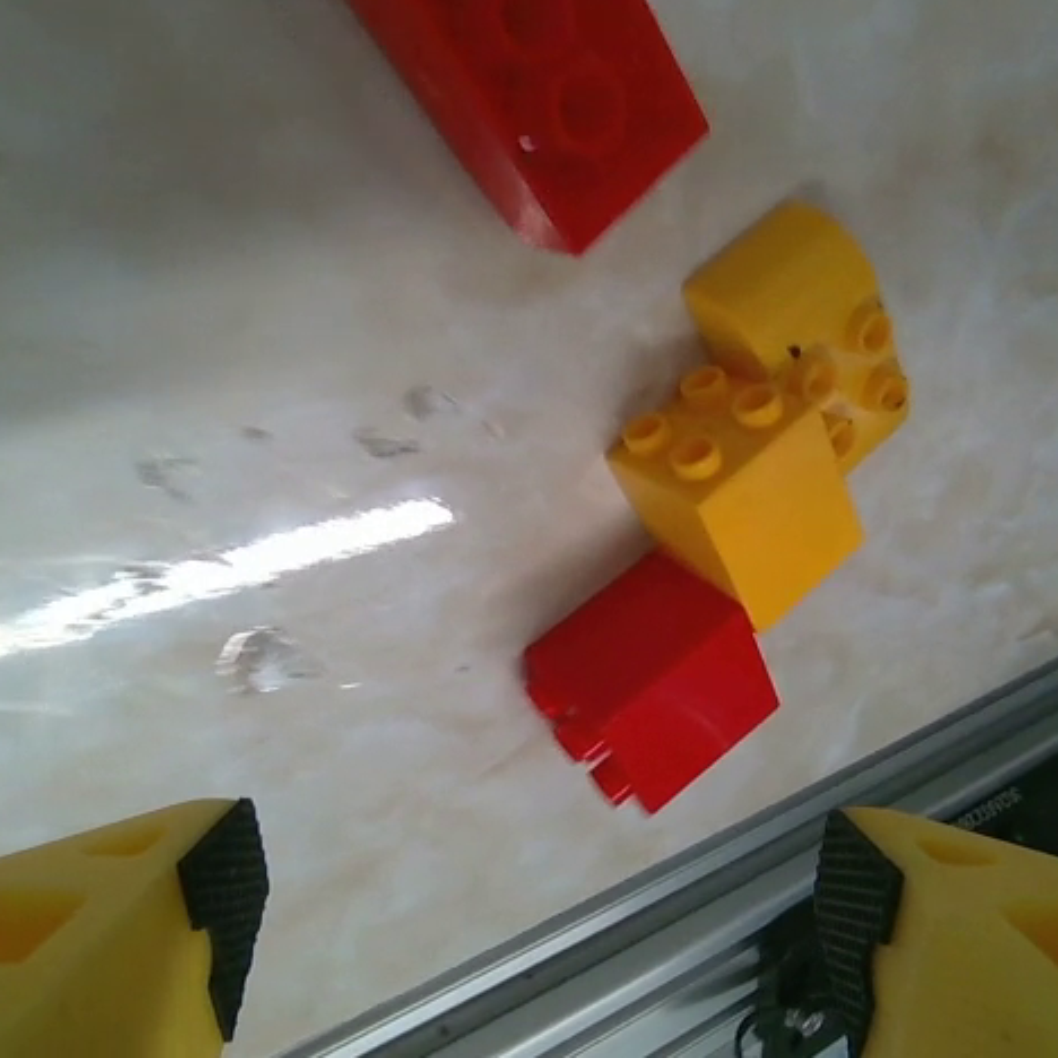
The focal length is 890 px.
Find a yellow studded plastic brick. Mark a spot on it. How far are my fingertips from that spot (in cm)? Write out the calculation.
Where the fingertips would meet: at (542, 847), depth: about 9.4 cm
Yellow studded plastic brick: at (726, 471), depth: about 16.4 cm
Ahead = object depth - fingertip depth = 16.4 - 9.4 = 7.0 cm
Right of the fingertips: about 3.5 cm
Down from the fingertips: about -4.4 cm
Distance = sqrt(ahead^2 + right^2 + down^2) = sqrt(7.0^2 + 3.5^2 + (-4.4)^2) = 9.0 cm
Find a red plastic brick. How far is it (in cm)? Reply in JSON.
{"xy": [545, 75], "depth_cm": 12.8}
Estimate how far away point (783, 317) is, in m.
0.174
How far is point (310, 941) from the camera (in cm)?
19.6
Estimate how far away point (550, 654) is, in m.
0.191
